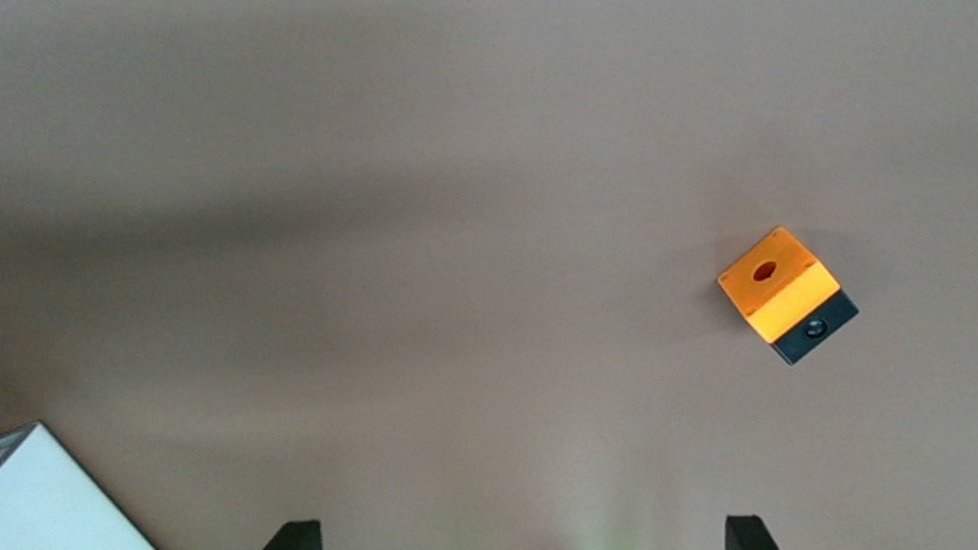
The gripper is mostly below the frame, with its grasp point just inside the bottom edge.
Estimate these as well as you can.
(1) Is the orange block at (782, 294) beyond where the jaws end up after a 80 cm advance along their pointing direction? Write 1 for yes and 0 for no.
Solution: 0
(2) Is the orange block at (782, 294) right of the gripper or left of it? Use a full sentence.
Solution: To line up with the orange block at (782, 294), the gripper must shift right.
